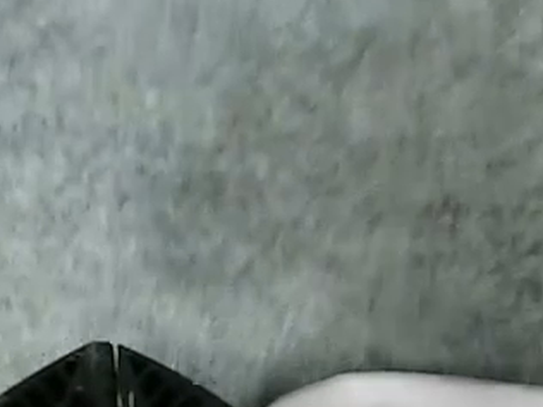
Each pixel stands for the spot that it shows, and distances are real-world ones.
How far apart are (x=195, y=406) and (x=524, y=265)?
6.4 centimetres

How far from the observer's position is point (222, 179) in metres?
0.127

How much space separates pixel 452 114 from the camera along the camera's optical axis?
13.1 centimetres

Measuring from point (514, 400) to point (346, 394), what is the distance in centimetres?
3.0

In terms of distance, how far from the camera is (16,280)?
0.414ft

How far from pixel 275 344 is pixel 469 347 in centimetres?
3.4

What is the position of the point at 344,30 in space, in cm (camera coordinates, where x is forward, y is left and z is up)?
(12.4, -1.1, 2.6)

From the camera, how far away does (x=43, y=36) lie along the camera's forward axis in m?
0.116

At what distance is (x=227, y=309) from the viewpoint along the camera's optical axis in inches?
5.28

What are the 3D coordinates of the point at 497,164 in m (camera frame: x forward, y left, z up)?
(0.136, -0.036, 0.006)

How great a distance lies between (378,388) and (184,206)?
0.048 meters

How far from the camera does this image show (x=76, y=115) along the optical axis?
0.120 metres

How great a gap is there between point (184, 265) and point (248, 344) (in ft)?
0.062

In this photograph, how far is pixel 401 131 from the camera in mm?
130

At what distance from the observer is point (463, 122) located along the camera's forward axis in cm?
13.2

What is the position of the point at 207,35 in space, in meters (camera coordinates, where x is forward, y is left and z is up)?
(0.120, 0.010, 0.026)

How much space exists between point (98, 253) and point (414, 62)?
0.191 feet

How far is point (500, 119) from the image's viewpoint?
13.4 cm
